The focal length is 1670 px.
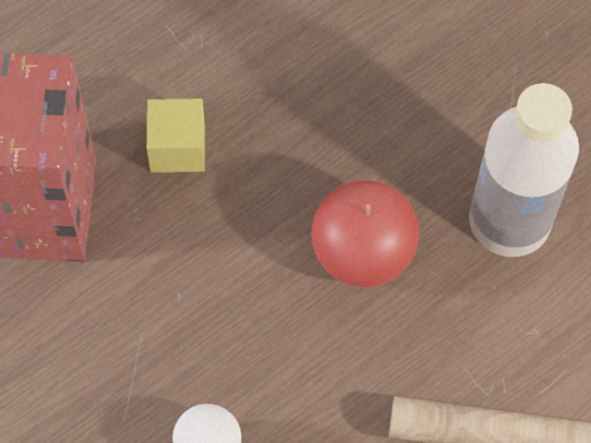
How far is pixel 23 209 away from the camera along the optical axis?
97.4cm

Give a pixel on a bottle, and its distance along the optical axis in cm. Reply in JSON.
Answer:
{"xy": [524, 173], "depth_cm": 94.7}

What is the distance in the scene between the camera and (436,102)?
3.582 feet

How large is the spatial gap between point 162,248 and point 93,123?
100mm

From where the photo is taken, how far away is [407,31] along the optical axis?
1.113m

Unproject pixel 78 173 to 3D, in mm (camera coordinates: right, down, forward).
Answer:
(-129, -28, 998)

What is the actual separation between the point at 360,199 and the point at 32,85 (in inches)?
8.10

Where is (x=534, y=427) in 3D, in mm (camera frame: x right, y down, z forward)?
(140, 121, 977)

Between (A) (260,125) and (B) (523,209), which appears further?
(A) (260,125)

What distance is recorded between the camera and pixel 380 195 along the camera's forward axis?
3.286ft

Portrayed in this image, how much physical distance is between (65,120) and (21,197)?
5.7 cm

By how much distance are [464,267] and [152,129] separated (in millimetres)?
213

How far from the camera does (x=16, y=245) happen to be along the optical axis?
1026 millimetres

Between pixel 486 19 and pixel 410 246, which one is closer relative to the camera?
pixel 410 246

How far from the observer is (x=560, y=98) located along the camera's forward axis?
92.3 cm

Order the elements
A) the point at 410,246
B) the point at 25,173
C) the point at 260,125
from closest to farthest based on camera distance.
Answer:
the point at 25,173 < the point at 410,246 < the point at 260,125

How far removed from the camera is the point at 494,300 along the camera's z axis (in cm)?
103.6

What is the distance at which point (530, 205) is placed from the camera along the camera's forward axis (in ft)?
3.204
